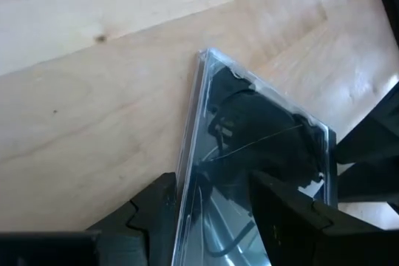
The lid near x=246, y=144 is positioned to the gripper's right.
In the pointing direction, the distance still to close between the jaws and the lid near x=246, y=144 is 2.4 centimetres.
